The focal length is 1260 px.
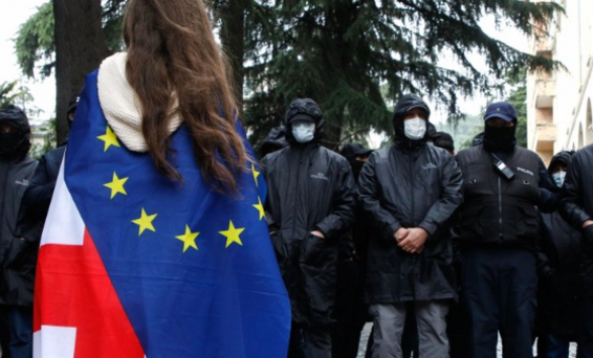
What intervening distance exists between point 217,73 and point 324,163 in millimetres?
4691

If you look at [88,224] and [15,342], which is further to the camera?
[15,342]

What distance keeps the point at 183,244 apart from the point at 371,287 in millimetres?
4794

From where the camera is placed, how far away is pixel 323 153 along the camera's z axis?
29.8 ft

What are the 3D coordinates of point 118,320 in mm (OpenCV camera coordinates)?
(-575, 461, 4085)

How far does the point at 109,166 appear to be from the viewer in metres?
4.23

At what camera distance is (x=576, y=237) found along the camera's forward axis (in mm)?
10417

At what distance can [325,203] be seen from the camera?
8.97 m

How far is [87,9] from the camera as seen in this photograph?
606 inches

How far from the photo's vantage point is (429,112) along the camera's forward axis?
9181 mm

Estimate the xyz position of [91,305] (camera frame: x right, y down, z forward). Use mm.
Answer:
(-665, 411, 4103)

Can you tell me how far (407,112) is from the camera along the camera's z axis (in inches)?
355

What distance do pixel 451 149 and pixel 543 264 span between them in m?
1.39

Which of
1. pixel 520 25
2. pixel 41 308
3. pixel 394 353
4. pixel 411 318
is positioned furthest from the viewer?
pixel 520 25

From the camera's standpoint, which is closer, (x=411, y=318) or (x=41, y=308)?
(x=41, y=308)

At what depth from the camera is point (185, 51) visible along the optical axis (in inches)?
169

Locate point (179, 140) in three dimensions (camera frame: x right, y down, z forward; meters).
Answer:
(-0.39, -0.13, 4.25)

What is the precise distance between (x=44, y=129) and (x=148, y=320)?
54.5 m

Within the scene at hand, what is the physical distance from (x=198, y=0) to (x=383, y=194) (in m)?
4.73

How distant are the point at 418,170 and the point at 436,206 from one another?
1.12 feet

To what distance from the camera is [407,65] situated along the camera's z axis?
2720cm

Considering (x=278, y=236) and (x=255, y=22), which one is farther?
(x=255, y=22)

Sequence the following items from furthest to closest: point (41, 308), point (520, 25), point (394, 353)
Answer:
point (520, 25), point (394, 353), point (41, 308)
